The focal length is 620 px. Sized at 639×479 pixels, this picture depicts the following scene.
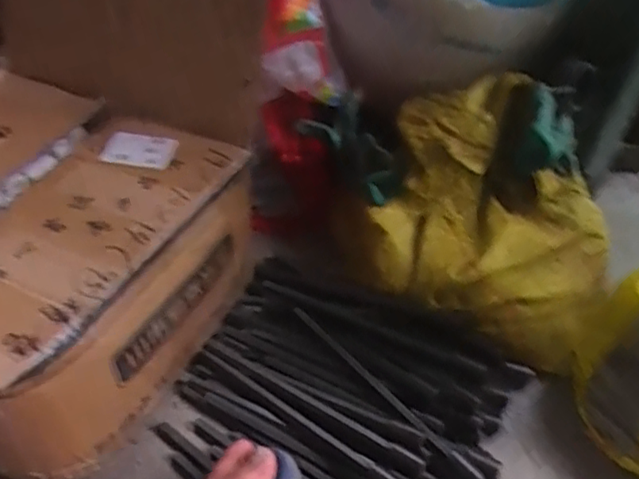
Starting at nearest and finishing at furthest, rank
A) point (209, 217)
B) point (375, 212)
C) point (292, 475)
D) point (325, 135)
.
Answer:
1. point (292, 475)
2. point (209, 217)
3. point (375, 212)
4. point (325, 135)

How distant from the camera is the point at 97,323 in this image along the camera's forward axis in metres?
0.437

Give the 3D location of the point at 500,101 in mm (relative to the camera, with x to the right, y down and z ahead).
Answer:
(184, -140, 631)

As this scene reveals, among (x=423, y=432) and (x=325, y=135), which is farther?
(x=325, y=135)

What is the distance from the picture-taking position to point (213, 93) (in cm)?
67.7

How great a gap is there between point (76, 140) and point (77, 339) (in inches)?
10.03

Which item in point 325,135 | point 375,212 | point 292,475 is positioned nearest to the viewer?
point 292,475

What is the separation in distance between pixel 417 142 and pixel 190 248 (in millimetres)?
259

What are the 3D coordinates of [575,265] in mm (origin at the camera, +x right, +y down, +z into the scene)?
(268, 27, 650)

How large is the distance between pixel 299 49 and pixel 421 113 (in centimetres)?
15.5

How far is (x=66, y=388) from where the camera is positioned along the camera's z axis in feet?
1.406

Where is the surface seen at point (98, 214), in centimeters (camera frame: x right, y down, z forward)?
(-18.2, -2.0, 51.0)

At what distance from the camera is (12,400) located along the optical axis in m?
0.408

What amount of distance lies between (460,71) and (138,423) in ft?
1.563

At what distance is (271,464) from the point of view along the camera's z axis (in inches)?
17.70

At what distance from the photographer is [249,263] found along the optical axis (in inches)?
26.34

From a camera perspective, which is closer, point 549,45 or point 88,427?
point 88,427

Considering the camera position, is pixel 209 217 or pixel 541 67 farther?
pixel 541 67

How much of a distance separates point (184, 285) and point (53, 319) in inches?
4.33

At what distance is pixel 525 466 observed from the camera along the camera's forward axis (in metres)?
0.549

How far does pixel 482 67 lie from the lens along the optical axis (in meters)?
0.652

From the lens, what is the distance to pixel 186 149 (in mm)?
574

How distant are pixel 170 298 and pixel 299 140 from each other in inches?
10.85
